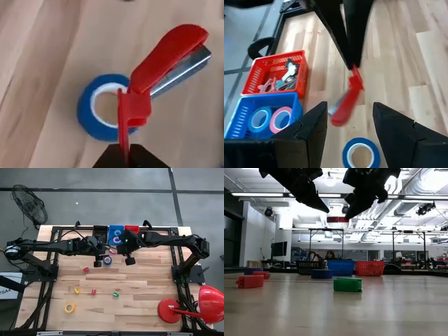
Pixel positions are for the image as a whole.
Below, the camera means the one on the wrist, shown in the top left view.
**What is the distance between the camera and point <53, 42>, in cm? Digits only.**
30.3

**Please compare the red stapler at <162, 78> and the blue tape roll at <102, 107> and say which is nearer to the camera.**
red stapler

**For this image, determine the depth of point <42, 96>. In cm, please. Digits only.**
28.2

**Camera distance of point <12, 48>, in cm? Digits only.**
28.9

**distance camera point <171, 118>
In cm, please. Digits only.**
31.1

